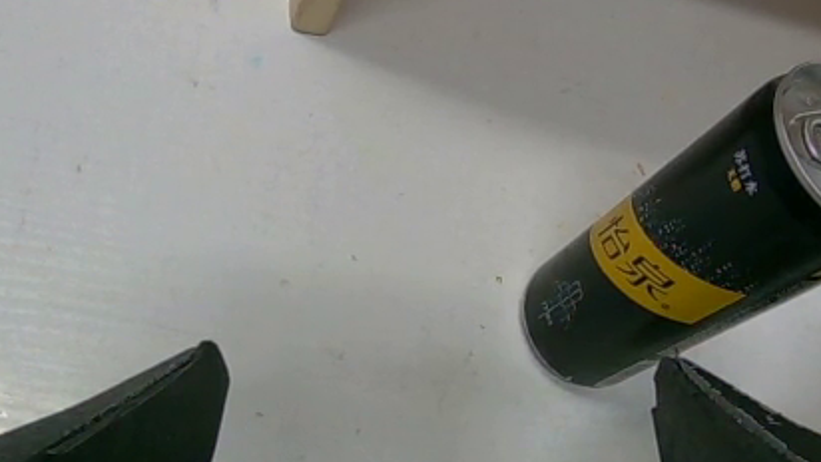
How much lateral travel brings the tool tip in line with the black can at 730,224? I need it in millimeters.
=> 76 millimeters to the right
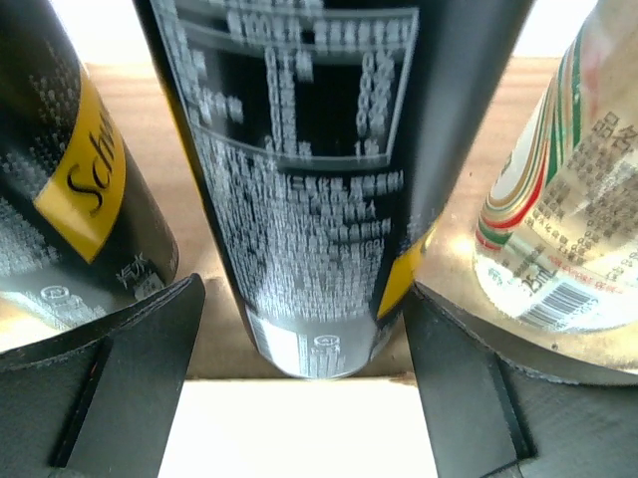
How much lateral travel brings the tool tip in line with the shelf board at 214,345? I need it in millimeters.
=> 31 millimeters to the left
